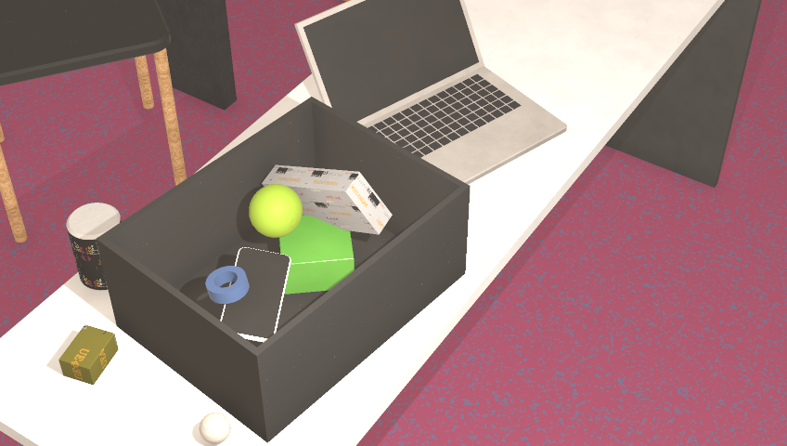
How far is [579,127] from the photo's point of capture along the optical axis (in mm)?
2004

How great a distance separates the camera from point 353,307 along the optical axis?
5.090 ft

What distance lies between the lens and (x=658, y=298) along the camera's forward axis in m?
2.635

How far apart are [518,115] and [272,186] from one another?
1.658 ft

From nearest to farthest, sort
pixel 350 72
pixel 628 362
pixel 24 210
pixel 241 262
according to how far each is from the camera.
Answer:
pixel 241 262 → pixel 350 72 → pixel 628 362 → pixel 24 210

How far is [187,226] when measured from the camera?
1.692m

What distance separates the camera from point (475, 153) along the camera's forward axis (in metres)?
1.938

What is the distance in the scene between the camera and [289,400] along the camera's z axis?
5.042ft

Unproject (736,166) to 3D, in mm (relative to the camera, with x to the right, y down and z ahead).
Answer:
(834, -136, 2951)

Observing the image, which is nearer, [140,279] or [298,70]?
[140,279]

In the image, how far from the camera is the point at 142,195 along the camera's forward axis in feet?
9.451

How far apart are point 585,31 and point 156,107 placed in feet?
4.363

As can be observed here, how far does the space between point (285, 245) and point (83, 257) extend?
281 millimetres

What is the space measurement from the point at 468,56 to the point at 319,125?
0.402 meters

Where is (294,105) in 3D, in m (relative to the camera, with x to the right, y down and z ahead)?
(-0.167, -0.198, 2.049)

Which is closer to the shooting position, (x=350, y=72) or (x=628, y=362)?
(x=350, y=72)

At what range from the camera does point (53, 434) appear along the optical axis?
1.556m
